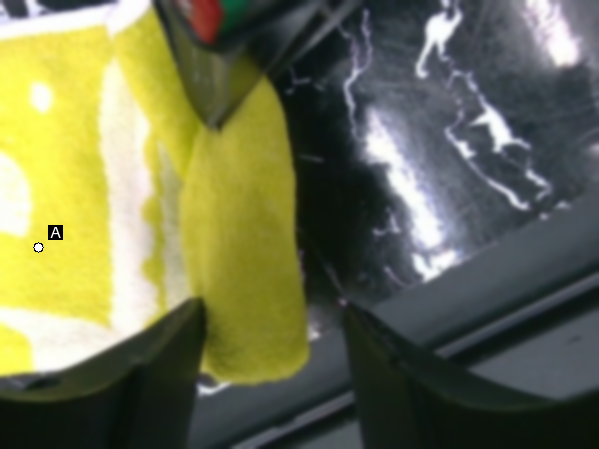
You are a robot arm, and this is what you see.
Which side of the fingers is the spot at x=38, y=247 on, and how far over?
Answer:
left: 9.7 cm
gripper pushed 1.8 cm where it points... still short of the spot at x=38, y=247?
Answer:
yes
